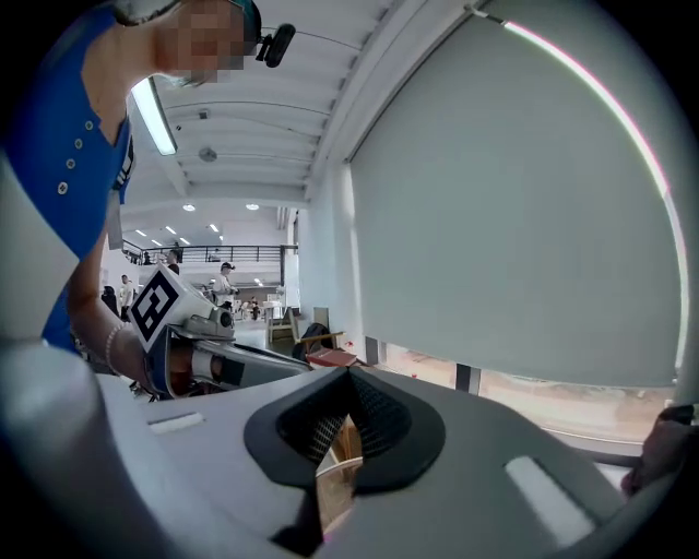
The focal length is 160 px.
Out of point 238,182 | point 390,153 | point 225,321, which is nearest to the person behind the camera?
point 225,321

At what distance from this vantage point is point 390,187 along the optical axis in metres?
1.022

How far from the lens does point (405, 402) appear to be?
63mm

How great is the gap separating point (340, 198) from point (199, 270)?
505.3cm

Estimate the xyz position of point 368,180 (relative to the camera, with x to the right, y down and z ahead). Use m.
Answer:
(0.156, -0.877, 1.275)

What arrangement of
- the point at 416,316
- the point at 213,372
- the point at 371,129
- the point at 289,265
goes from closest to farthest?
1. the point at 213,372
2. the point at 416,316
3. the point at 371,129
4. the point at 289,265

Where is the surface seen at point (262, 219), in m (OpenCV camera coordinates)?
(-2.374, -1.724, 4.028)

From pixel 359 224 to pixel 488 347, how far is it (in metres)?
1.293

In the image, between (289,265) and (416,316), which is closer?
(416,316)

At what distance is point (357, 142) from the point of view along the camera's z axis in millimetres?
1359

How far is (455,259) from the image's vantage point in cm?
64.6

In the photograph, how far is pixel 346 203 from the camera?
1565mm

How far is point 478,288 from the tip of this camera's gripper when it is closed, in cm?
68.2

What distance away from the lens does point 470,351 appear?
573mm

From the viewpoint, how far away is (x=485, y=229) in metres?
0.515

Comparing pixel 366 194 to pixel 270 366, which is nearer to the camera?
pixel 270 366

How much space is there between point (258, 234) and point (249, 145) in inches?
112.90

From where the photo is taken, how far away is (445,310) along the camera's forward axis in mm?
703

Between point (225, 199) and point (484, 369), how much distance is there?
3.151m

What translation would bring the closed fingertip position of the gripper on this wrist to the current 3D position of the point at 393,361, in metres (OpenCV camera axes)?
(0.393, 0.645, 1.261)

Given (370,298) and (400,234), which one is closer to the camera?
(400,234)

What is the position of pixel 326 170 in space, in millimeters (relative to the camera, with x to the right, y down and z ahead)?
(-284, -1323, 1714)

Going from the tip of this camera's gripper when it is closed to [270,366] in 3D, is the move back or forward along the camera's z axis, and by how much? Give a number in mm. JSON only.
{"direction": "forward", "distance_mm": 20}

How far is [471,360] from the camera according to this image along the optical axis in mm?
563

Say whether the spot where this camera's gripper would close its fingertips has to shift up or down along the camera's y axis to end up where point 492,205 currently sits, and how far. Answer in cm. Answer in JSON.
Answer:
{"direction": "up", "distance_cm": 34.7}

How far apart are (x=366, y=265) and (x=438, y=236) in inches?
27.40

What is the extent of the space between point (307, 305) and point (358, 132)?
93.43 inches
